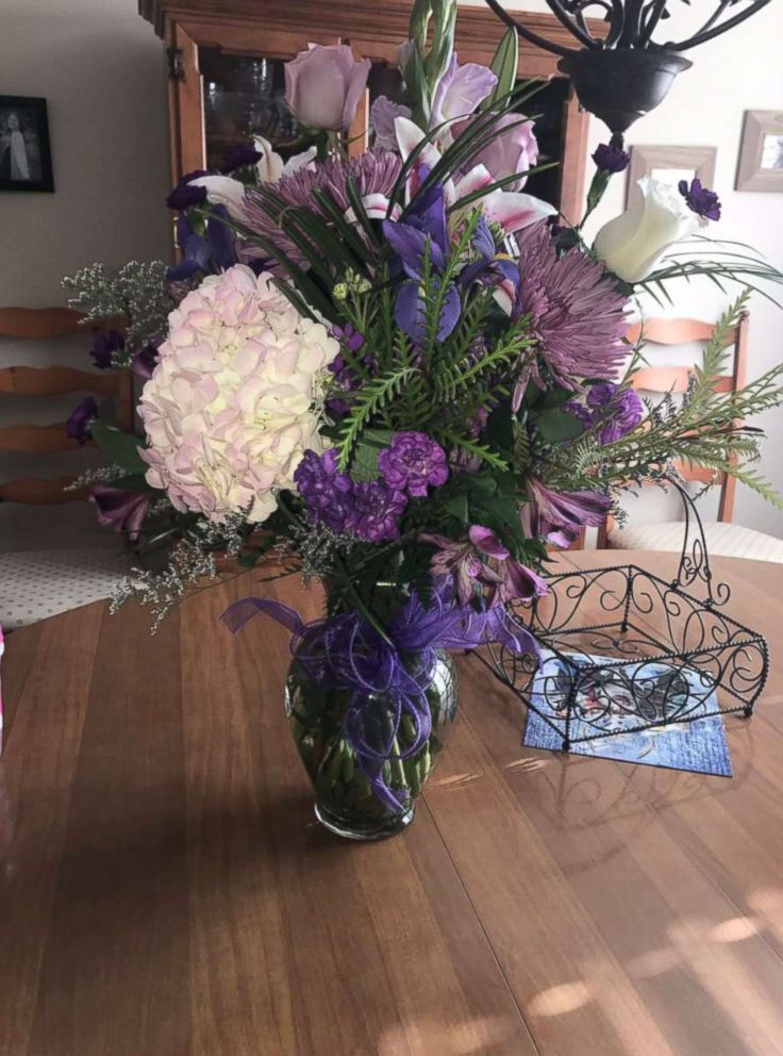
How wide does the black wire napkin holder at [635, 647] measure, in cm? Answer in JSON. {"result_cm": 26.9}
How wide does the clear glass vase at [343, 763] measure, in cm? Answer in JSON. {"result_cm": 16.1}
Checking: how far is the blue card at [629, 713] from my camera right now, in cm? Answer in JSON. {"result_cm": 133.2}
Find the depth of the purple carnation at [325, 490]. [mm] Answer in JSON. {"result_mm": 934}
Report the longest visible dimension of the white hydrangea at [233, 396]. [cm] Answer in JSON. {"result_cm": 17.2}
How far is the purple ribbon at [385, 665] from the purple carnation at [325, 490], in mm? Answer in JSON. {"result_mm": 193}
